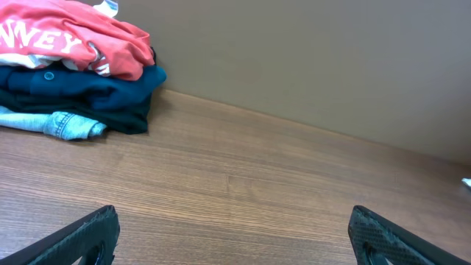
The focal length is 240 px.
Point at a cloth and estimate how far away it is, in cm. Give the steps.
Pixel: (61, 124)
Edge pixels: (49, 134), (53, 112)
Size in the image = √((53 − 49)² + (134 − 112)²) = 22 px
Real size ≈ 3.1 cm
Distance = focal length × real size ÷ size in the image = 240 × 3.1 ÷ 22 = 33.8 cm
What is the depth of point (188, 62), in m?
0.561
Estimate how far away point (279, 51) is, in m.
0.558
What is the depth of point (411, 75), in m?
0.609
